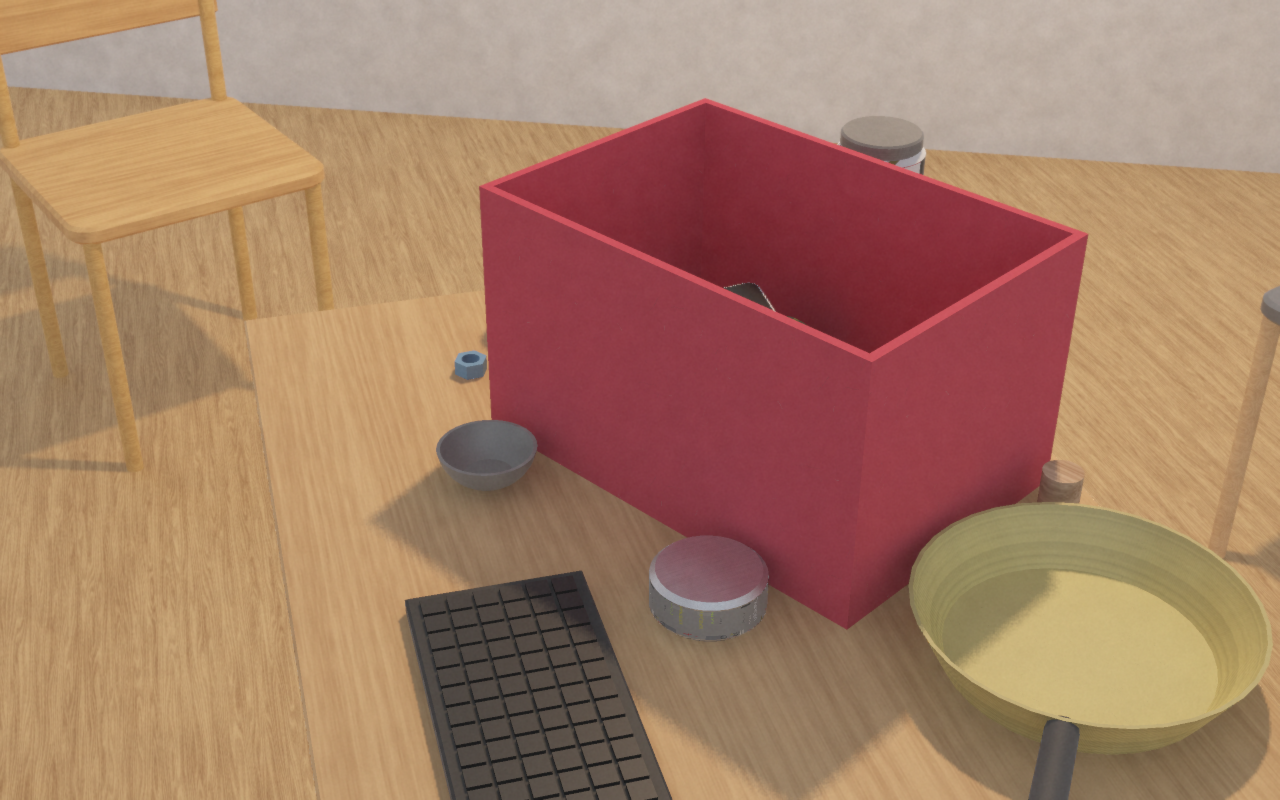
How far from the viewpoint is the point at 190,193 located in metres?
2.620

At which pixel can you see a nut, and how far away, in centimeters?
[470, 365], 142.4 centimeters

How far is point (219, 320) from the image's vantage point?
3.204m

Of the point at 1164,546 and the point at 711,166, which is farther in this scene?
the point at 711,166

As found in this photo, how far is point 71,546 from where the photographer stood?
101.44 inches

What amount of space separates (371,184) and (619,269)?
2.689 metres

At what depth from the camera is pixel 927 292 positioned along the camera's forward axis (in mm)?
1304

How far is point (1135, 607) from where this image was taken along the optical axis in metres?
1.159

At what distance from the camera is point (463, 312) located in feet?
5.032

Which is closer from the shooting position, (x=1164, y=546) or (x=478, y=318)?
(x=1164, y=546)

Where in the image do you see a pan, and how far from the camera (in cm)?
(1087, 629), 113.8 cm

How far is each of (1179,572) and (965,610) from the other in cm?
15.7

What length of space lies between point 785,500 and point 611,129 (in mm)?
3005

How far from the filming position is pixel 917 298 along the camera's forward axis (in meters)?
1.314

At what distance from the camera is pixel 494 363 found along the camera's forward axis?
1329 millimetres

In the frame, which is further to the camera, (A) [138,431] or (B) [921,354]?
(A) [138,431]

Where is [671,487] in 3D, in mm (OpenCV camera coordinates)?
(24, 66, 1223)

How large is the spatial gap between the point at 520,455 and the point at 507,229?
187 millimetres

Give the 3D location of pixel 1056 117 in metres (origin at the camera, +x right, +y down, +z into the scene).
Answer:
(0.993, -0.673, 3.850)
